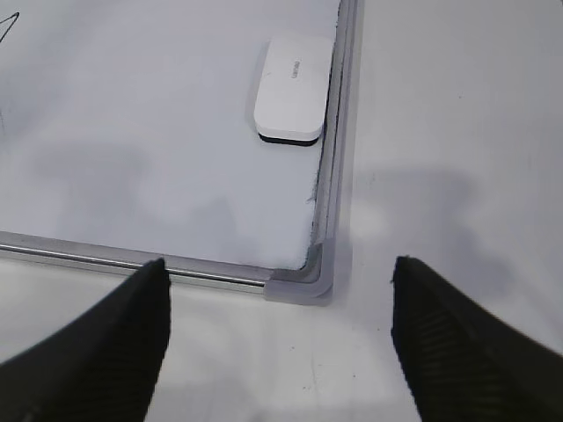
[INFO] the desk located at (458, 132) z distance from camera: 0.40 meters
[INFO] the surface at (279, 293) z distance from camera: 0.30 meters
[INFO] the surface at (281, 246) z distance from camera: 0.33 meters
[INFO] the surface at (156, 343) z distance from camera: 0.11 meters
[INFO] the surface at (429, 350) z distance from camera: 0.09 meters
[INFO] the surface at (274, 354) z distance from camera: 0.29 meters
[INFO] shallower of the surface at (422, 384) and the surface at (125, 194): the surface at (422, 384)
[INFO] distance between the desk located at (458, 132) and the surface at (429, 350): 0.35 meters
